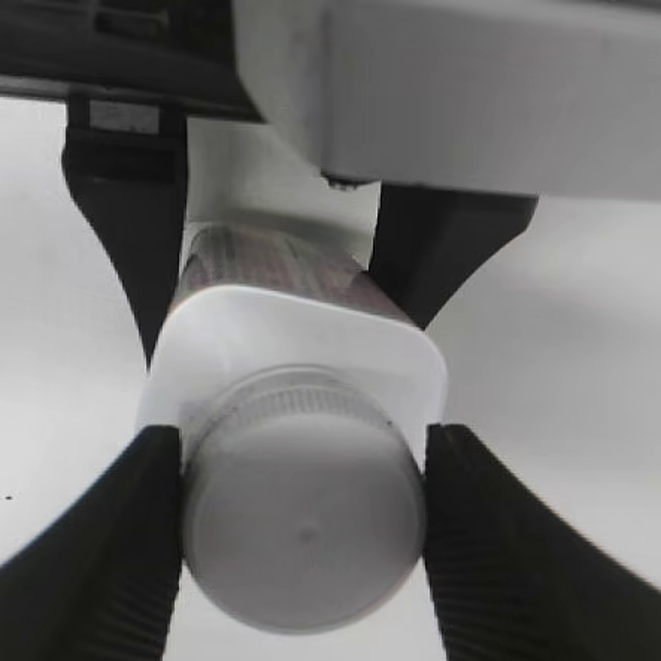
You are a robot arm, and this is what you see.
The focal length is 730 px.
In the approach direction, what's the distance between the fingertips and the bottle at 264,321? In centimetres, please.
1.7 cm.
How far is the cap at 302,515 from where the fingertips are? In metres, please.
0.014 m.
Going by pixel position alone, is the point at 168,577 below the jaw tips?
Yes.
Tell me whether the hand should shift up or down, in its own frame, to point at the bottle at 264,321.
Up.
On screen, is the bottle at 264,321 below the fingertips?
No.
